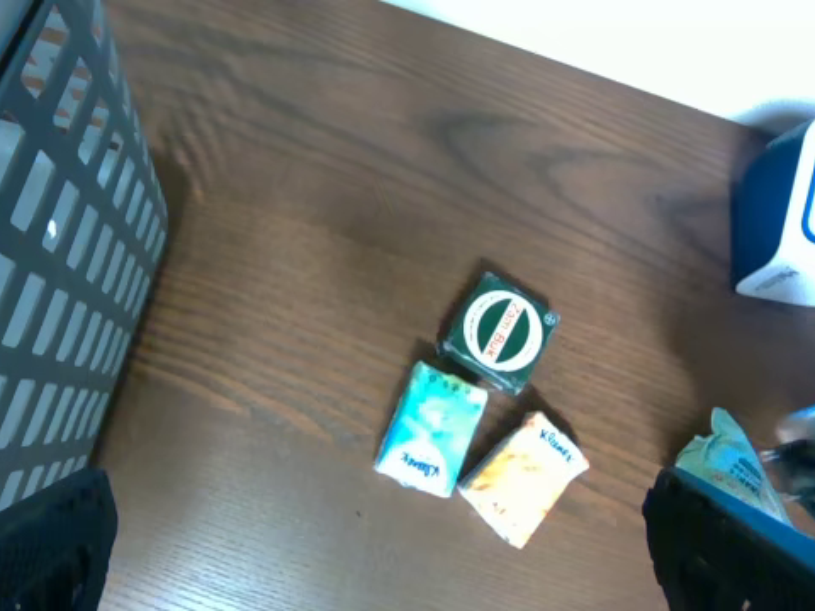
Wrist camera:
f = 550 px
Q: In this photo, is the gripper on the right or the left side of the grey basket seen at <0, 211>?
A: right
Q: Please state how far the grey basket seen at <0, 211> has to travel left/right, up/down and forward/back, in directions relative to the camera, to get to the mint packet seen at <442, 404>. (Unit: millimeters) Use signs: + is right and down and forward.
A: 154, 92, 196
